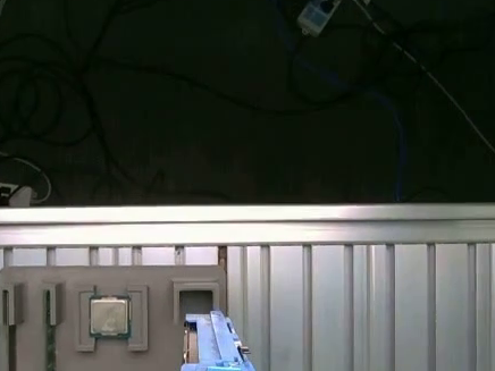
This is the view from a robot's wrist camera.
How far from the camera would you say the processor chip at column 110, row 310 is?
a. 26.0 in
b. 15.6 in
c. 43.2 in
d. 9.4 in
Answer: b. 15.6 in
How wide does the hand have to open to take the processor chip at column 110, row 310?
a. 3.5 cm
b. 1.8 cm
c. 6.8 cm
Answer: a. 3.5 cm
